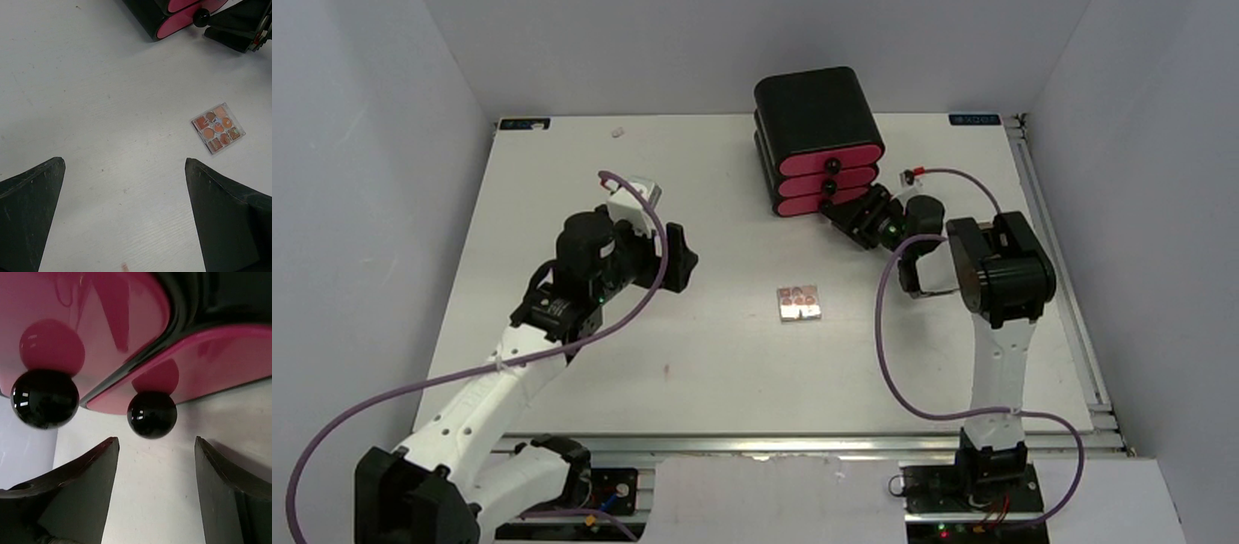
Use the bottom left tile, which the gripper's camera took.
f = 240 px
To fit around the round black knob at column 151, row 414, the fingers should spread 30 millimeters.
